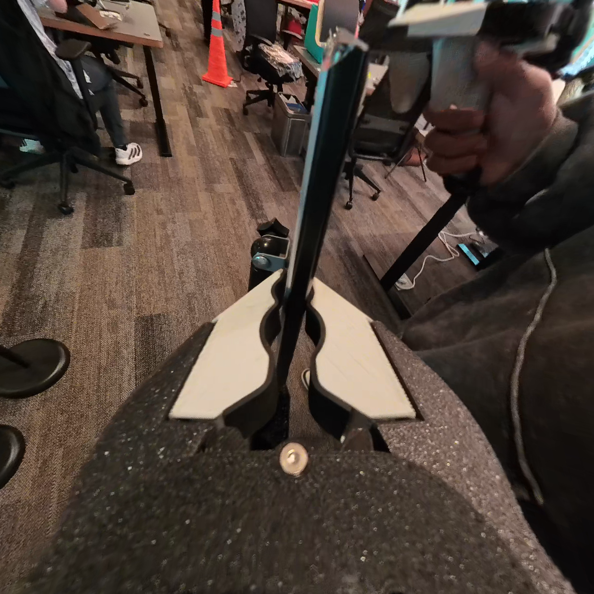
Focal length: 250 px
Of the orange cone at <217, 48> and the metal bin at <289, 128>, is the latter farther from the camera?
No.
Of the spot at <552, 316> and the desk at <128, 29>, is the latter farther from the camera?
Yes.
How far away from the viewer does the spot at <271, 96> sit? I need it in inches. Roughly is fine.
108 inches.
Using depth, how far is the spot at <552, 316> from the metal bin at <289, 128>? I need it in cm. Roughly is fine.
258 centimetres.
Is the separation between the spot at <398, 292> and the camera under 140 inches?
Yes.
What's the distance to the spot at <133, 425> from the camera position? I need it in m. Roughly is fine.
0.06 metres.
